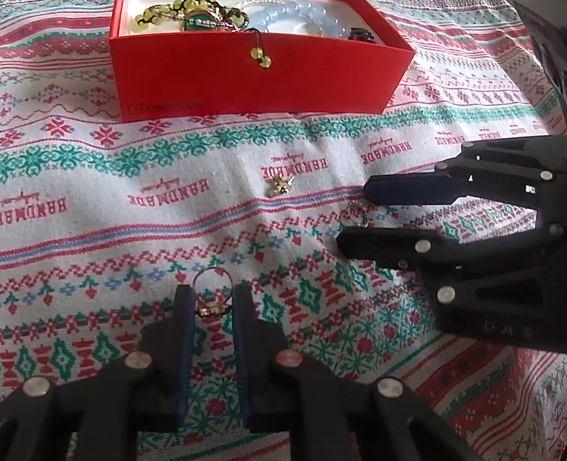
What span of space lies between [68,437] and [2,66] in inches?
8.74

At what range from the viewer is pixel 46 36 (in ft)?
0.535

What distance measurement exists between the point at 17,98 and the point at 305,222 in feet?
0.579

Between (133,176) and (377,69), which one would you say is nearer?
(133,176)

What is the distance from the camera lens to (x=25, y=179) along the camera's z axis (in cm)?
11.4

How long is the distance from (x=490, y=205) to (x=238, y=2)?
0.228 metres

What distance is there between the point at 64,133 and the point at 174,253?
0.279 feet

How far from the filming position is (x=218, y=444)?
0.322 ft

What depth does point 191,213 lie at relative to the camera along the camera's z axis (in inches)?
5.88

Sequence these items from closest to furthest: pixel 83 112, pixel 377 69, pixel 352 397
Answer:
pixel 352 397, pixel 83 112, pixel 377 69

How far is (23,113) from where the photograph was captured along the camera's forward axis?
0.133m

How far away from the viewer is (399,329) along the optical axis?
0.143 metres

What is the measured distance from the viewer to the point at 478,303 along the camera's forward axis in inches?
3.82

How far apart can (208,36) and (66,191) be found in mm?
98

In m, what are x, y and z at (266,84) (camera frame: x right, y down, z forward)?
(-0.007, -0.081, 0.172)

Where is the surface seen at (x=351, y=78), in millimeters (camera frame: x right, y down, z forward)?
(45, -90, 184)

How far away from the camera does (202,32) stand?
13.1 cm

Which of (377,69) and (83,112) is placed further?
(377,69)

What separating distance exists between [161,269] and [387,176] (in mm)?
125

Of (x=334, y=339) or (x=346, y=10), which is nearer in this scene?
(x=334, y=339)

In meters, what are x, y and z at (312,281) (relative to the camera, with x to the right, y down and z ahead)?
(0.013, 0.023, 0.146)

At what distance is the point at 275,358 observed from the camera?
0.080 meters

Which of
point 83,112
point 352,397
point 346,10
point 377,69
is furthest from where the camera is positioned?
point 346,10
